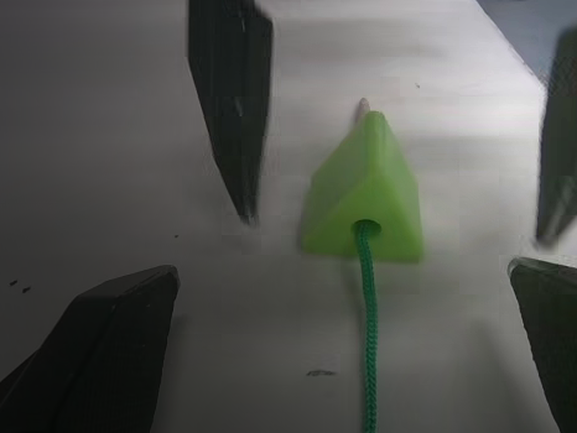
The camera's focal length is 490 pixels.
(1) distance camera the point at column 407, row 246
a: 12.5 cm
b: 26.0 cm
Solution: a
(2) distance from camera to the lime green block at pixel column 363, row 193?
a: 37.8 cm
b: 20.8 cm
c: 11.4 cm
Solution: c
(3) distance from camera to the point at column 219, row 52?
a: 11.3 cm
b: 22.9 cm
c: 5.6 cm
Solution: a
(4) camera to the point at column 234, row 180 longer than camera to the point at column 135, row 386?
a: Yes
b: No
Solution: a
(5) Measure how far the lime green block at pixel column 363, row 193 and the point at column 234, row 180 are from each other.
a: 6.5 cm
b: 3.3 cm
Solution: b
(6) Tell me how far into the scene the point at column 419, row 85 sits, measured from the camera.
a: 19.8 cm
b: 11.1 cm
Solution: a
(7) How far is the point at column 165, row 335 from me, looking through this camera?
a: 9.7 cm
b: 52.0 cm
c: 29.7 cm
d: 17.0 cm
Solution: a
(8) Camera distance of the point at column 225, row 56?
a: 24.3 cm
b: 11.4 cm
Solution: b
